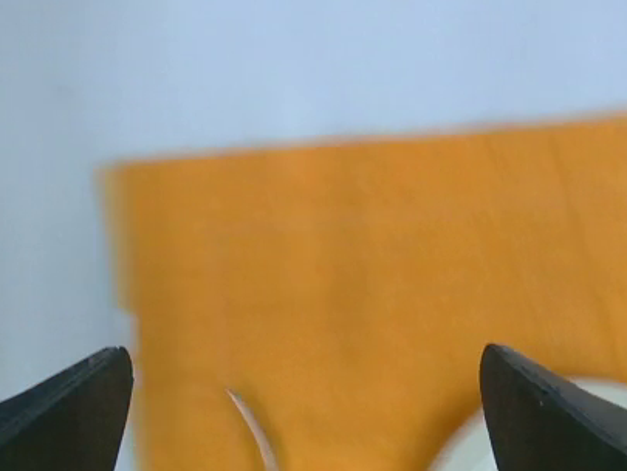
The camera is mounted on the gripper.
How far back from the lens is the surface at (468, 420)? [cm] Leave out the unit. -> 33.0
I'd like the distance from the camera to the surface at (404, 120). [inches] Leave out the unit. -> 14.6
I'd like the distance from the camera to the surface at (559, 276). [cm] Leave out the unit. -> 35.9
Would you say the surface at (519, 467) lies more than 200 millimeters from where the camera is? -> no
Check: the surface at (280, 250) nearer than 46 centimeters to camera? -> yes
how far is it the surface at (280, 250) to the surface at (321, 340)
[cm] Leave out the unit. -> 5.6
